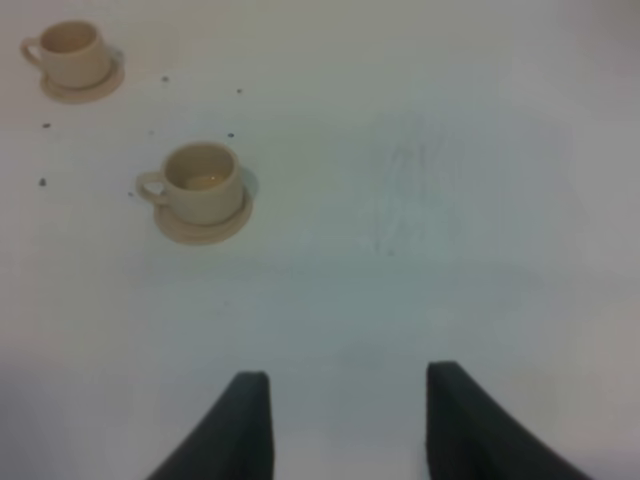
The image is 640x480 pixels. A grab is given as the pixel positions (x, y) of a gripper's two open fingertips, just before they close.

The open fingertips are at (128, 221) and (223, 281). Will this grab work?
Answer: No

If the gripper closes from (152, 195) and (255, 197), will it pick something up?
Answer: Yes

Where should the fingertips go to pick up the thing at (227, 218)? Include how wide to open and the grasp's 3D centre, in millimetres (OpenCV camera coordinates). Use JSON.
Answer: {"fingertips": [[152, 202], [253, 180]], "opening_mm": 74, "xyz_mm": [-83, -38, 439]}

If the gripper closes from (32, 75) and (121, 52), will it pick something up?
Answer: Yes

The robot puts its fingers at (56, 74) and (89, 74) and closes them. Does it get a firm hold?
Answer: No

